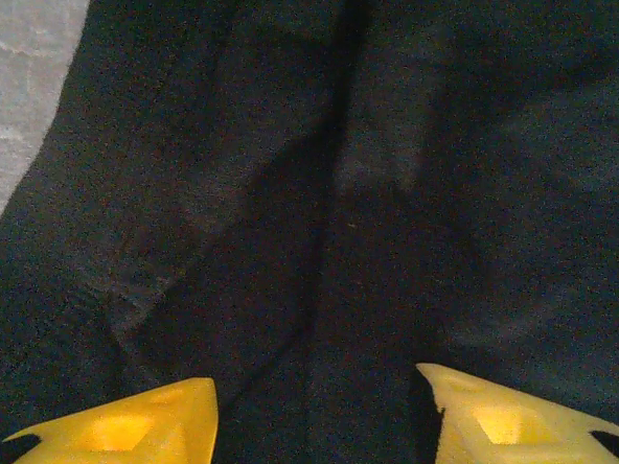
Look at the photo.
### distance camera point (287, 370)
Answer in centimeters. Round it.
11 centimeters

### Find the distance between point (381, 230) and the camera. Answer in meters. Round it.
0.10 meters

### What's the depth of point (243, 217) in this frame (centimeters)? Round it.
10 centimeters

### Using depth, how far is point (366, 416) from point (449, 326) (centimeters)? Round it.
3 centimeters

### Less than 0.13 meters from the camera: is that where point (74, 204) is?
yep

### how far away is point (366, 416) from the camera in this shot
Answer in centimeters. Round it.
11 centimeters

